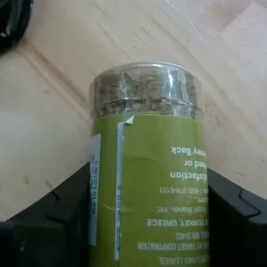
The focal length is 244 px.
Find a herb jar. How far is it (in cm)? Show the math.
Pixel: (145, 155)
Endpoints: (89, 164), (206, 164)
Apparent size = 206 - 89 = 117 px
Real size ≈ 3.7 cm
Depth = focal length × real size / apparent size = 244 × 3.7 / 117 = 7.7 cm
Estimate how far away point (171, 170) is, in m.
0.07
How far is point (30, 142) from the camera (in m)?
0.12
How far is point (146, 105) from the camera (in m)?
0.07
